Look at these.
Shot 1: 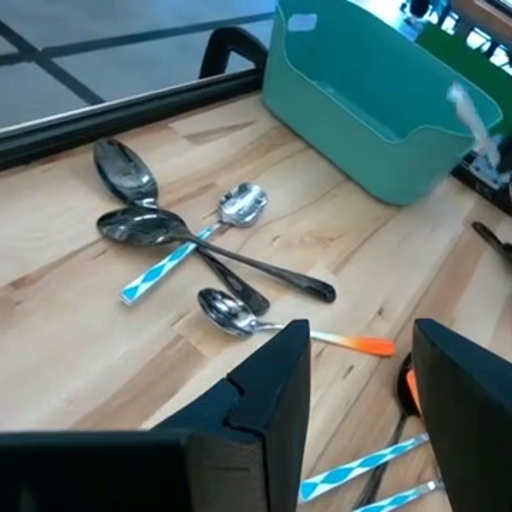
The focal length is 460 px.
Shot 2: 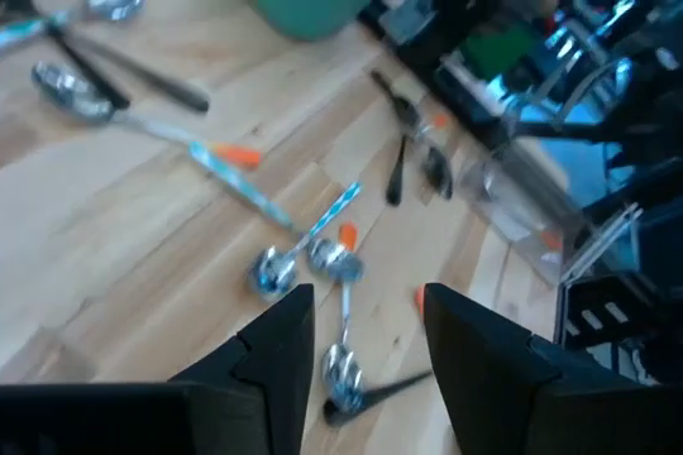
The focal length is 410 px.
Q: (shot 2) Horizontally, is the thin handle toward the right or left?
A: left
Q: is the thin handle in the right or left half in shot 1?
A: right
